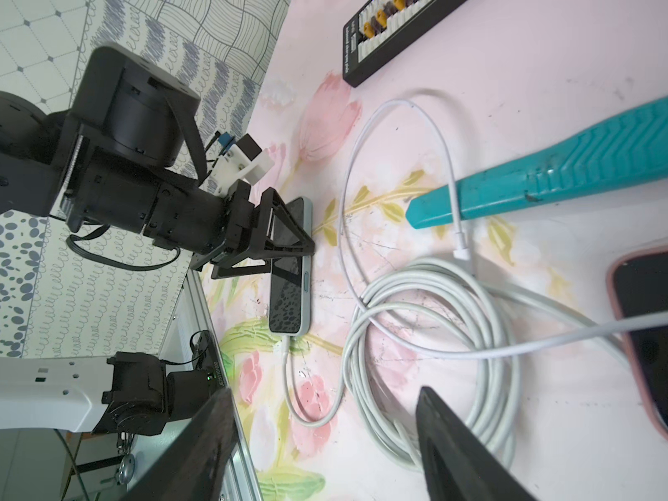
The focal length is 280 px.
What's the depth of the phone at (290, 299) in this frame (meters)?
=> It's about 0.316 m away.
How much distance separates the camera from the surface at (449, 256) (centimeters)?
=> 20.5 cm from the camera.
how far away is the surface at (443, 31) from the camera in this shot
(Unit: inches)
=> It's 9.3 in away.
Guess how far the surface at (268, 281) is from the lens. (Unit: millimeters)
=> Close to 379 mm.
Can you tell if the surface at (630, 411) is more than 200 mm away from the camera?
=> No.
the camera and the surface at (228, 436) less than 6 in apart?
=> Yes.
